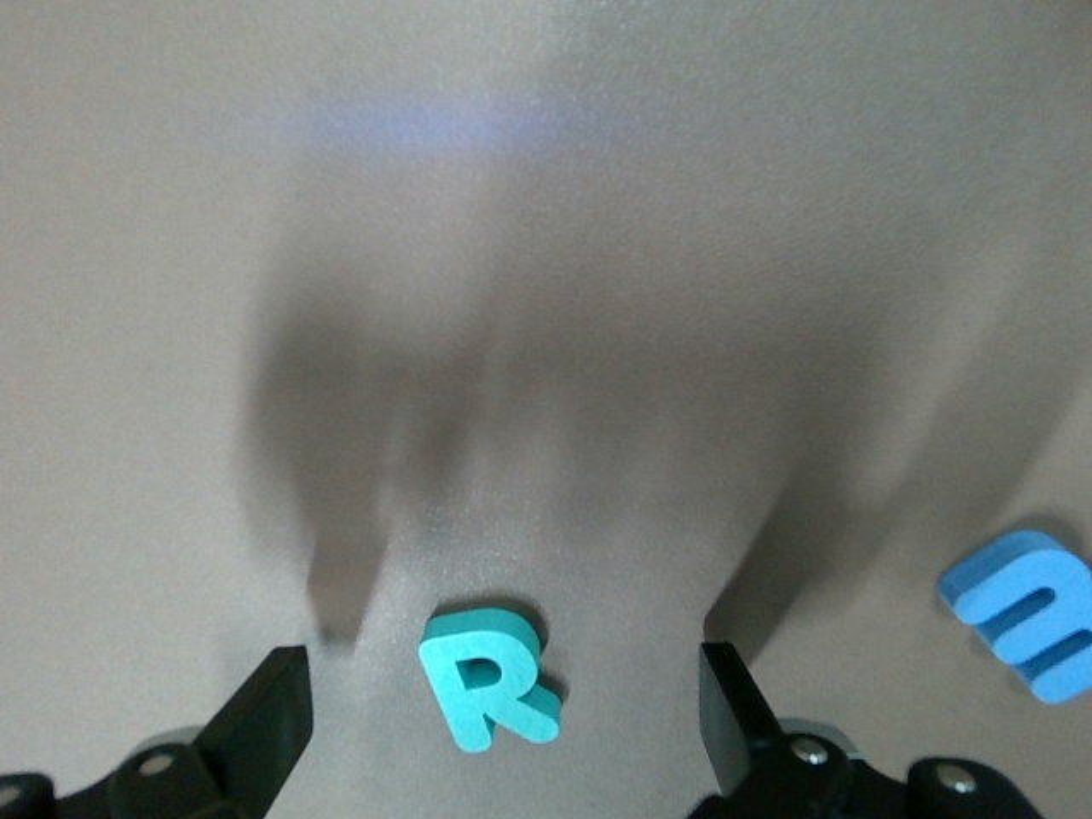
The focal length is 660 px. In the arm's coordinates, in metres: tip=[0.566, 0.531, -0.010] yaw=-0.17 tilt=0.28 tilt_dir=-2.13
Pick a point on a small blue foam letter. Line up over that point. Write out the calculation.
Small blue foam letter: at (480, 656)
Spot straight below the gripper: (505, 652)
Error right in the picture ~ -0.002 m
Error up in the picture ~ 0.016 m
Picture right, in the arm's axes = (cos(yaw), sin(yaw)) = (cos(-0.17), sin(-0.17)) = (0.986, -0.169)
Picture up, in the arm's axes = (-sin(yaw), cos(yaw)) = (0.169, 0.986)
Move = error right * picture right + error up * picture up = -0.002 * (0.986, -0.169) + 0.016 * (0.169, 0.986) = (0.001, 0.016) m
New position = tip + move = (0.566, 0.531) + (0.001, 0.016) = (0.567, 0.547) m
Length of the move = sqrt(0.001**2 + 0.016**2) = 0.016 m
Lined up before the move (within 0.02 m)? 0.016 < 0.02, so yes
